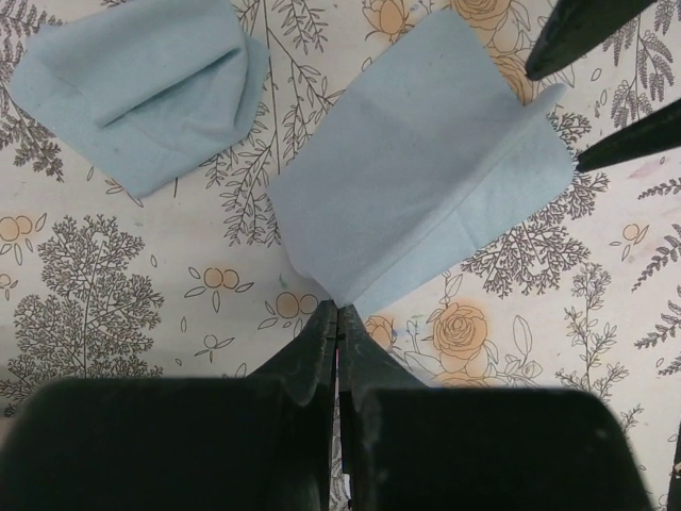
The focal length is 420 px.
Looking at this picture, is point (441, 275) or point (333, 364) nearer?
point (333, 364)

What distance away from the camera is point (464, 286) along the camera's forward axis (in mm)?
194

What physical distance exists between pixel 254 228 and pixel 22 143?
0.108 m

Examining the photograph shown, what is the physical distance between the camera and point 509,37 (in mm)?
173

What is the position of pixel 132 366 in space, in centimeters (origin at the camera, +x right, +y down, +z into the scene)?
(-10.2, 5.2, 20.1)

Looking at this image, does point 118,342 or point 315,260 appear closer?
point 315,260

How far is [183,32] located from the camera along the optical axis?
162 millimetres

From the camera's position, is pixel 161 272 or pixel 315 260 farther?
pixel 161 272

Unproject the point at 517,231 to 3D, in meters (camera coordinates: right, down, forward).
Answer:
(0.080, -0.013, 0.189)

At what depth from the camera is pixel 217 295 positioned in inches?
7.66

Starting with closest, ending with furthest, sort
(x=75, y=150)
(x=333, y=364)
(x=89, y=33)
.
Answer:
(x=333, y=364) < (x=89, y=33) < (x=75, y=150)

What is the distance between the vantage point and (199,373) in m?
0.202

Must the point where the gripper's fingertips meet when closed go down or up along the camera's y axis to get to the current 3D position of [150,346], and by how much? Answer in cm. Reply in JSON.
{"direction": "down", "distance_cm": 2.3}

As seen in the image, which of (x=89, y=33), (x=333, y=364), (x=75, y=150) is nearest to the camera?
(x=333, y=364)

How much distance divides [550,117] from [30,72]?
224 millimetres

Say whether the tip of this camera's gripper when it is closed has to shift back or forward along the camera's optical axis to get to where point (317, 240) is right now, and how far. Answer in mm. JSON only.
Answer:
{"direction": "forward", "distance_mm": 20}

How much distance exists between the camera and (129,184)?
184mm

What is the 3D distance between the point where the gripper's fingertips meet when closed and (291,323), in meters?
0.054

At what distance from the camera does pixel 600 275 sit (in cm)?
19.3

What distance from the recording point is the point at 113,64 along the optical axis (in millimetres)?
167

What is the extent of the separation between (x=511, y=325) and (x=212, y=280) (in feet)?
0.469

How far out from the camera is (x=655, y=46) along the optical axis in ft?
0.570

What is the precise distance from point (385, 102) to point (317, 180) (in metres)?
0.044

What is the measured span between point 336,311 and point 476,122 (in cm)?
9.9

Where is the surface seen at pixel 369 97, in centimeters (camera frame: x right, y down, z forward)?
(1.2, -6.9, 17.6)

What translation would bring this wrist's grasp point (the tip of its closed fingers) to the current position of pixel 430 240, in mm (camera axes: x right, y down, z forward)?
(41, -28, 32)

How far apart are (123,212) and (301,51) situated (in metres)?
0.106
